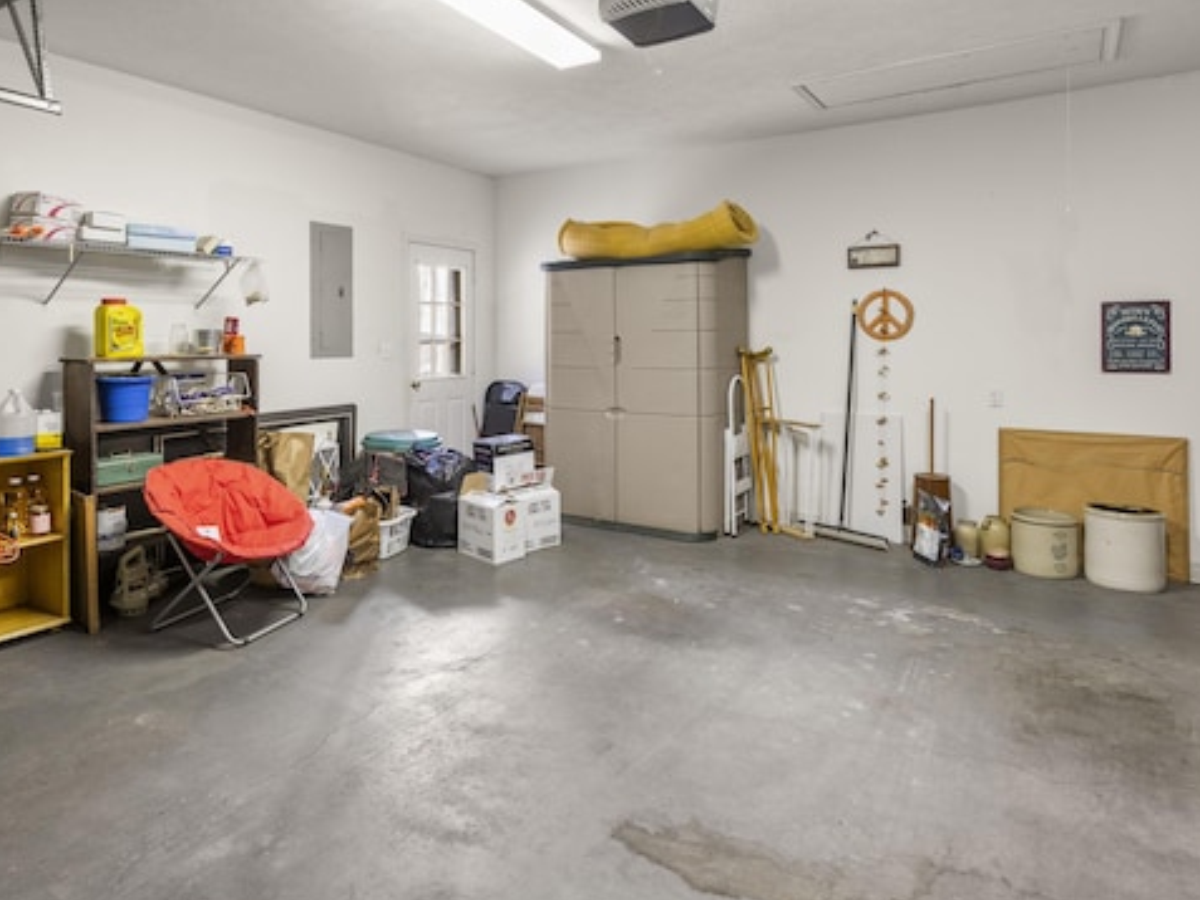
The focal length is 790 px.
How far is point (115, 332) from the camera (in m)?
4.061
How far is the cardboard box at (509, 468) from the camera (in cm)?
532.4
